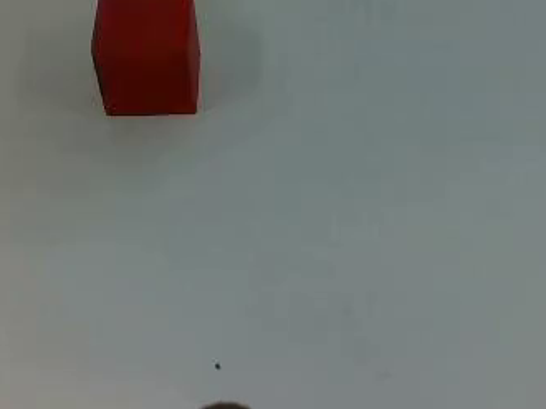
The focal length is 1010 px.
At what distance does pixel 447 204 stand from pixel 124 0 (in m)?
0.185

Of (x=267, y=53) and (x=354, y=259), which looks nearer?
(x=354, y=259)

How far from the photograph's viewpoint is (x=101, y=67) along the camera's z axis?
485 mm

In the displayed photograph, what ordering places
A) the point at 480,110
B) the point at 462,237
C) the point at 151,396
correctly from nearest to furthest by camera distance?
the point at 151,396
the point at 462,237
the point at 480,110

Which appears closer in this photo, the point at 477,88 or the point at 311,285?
the point at 311,285

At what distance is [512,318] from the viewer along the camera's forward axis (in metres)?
0.430

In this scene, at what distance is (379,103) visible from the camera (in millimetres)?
524

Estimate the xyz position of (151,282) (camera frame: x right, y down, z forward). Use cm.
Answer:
(-5.4, 3.5, 44.9)

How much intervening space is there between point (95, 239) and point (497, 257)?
0.603ft

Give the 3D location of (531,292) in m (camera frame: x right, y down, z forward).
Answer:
(0.113, 0.038, 0.439)

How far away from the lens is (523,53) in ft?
1.794

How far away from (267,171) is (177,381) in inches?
4.89

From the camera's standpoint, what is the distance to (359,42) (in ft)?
1.830

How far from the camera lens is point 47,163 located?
50.4 cm

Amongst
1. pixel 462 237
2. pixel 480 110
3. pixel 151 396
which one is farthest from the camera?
pixel 480 110

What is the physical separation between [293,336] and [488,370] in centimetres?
8.2

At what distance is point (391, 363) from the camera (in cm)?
41.7

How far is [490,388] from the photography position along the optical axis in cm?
40.7

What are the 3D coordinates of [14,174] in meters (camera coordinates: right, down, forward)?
(-0.127, -0.015, 0.499)

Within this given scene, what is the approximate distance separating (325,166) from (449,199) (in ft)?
0.206

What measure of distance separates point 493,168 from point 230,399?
176mm

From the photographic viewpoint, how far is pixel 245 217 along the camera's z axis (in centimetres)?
47.4

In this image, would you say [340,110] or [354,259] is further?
[340,110]
